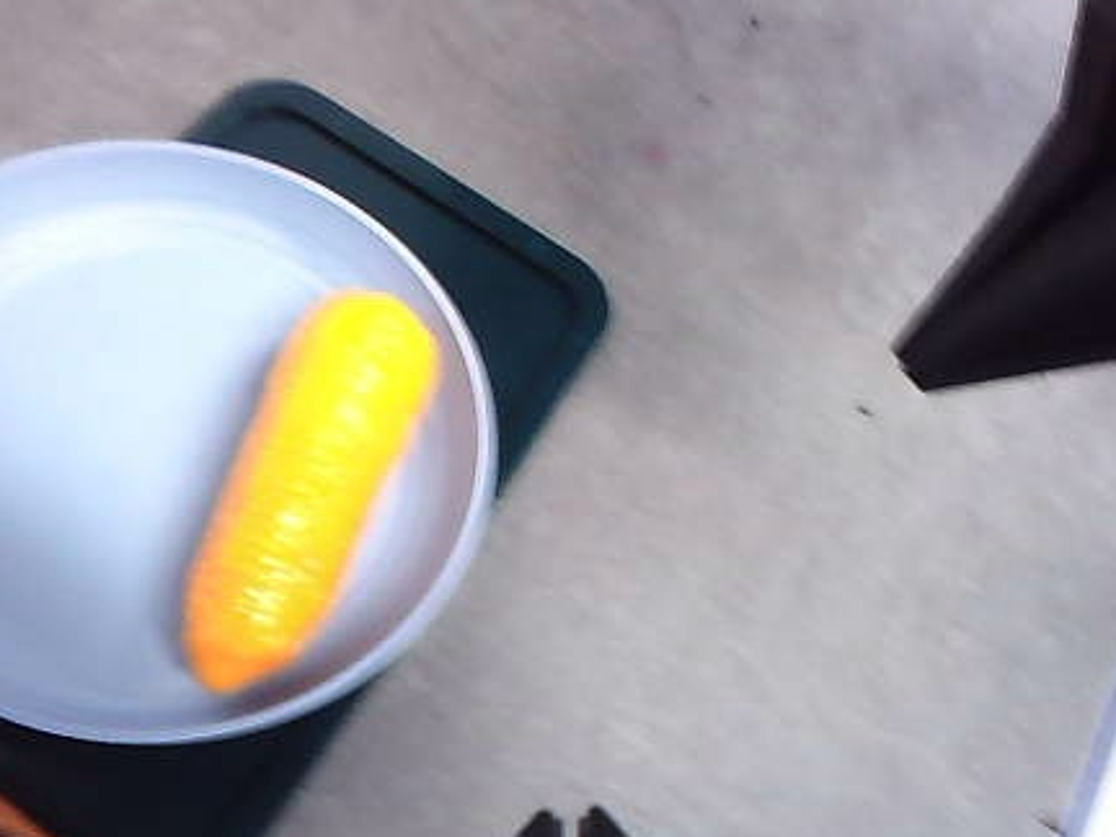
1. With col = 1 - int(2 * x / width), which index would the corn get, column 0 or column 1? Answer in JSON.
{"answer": "column 1"}
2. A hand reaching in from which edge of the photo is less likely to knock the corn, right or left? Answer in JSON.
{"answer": "right"}
